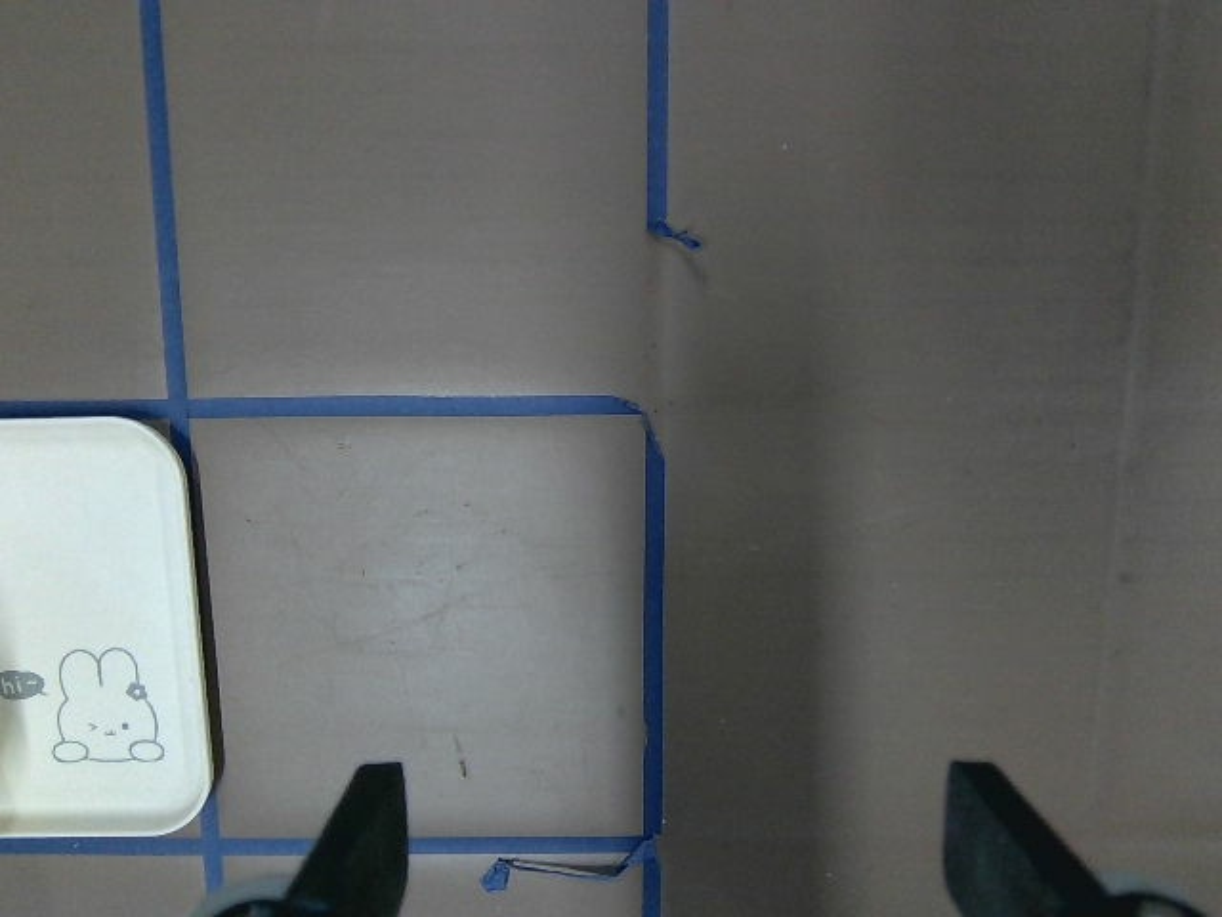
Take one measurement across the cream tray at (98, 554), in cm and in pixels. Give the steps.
Physical size ≈ 23.0 cm
Opposite edges: (106, 417), (106, 835)
Apparent size = 835 − 417 = 418 px
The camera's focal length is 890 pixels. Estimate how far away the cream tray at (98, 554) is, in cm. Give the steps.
Distance from the camera = focal length × physical size ÷ apparent size = 890 × 23.0 ÷ 418 = 49.0 cm
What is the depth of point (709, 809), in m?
0.48
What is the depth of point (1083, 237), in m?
0.43
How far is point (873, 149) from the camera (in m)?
0.43
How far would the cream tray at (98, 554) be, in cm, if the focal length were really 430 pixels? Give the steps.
Distance from the camera = focal length × physical size ÷ apparent size = 430 × 23.0 ÷ 418 = 23.7 cm
